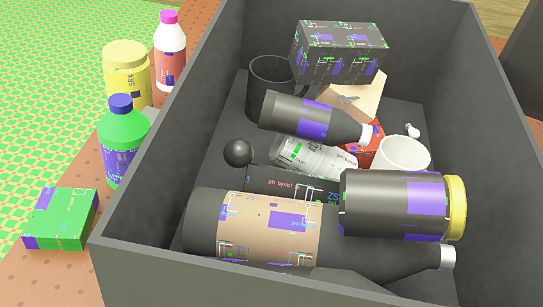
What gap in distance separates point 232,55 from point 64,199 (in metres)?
0.376

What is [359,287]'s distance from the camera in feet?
1.323

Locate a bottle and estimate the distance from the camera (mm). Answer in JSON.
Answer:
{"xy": [169, 50], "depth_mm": 750}

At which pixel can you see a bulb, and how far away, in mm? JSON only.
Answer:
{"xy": [412, 131], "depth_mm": 787}

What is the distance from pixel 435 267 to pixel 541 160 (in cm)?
16.2

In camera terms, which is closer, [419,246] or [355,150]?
[419,246]

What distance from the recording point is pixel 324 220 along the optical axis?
0.486 metres

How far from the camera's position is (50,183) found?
1.755 metres

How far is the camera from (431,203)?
1.350 ft

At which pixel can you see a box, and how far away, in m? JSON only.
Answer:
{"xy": [336, 52], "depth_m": 0.629}

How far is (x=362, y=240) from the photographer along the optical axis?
18.65 inches

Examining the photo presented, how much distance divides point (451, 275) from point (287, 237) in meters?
0.267

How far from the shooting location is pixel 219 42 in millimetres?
628

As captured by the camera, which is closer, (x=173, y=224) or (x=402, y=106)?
(x=173, y=224)

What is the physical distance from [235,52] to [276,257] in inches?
17.78

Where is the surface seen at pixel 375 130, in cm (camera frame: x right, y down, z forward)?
(17.8, -4.0, 73.6)

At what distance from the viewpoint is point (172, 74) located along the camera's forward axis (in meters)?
0.785

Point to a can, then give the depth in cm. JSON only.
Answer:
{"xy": [310, 157], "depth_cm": 61.6}

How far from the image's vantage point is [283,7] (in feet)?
2.593

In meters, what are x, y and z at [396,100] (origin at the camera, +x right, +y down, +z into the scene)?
(0.255, -0.108, 0.883)

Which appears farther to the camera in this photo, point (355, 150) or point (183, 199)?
point (355, 150)
